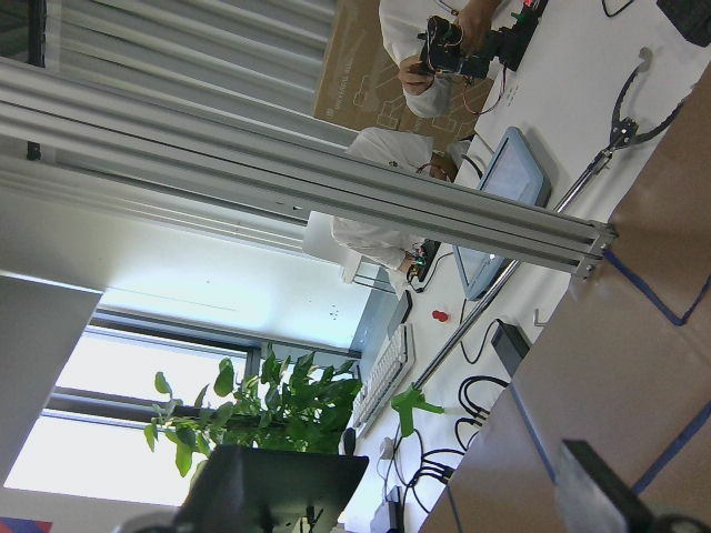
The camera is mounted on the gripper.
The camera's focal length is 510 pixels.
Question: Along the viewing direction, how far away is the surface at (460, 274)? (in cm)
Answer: 108.0 cm.

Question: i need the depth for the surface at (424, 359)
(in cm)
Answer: 122.9 cm.

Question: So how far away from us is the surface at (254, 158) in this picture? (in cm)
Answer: 50.6 cm.

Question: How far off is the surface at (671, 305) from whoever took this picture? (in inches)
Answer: 19.8 in.

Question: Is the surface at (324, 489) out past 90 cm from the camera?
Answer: Yes.

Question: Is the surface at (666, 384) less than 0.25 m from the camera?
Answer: No.

